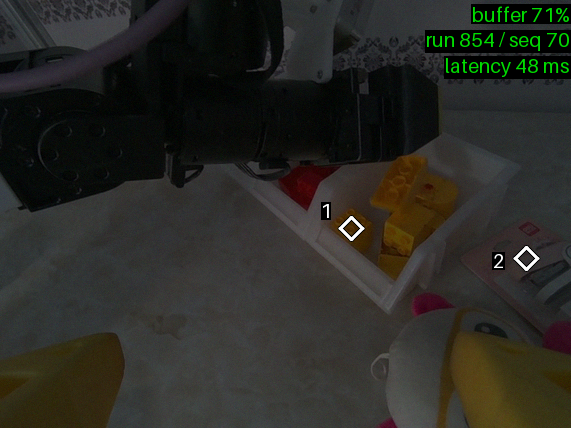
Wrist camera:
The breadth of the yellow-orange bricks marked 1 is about 33 mm.
